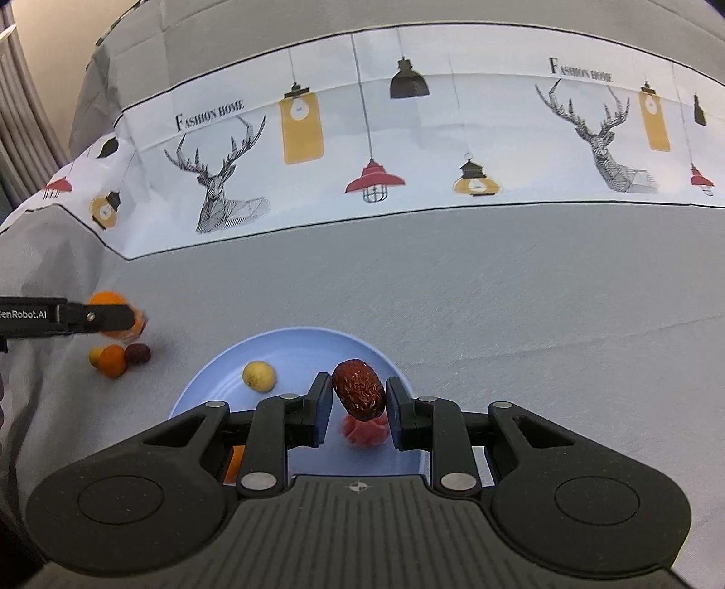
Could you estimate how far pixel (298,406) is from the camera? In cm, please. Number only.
9.9

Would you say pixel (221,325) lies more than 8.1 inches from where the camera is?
Yes

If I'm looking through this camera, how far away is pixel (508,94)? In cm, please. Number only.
40.0

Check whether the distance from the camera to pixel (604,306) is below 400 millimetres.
Yes

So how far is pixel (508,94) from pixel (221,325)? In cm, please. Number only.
49.9

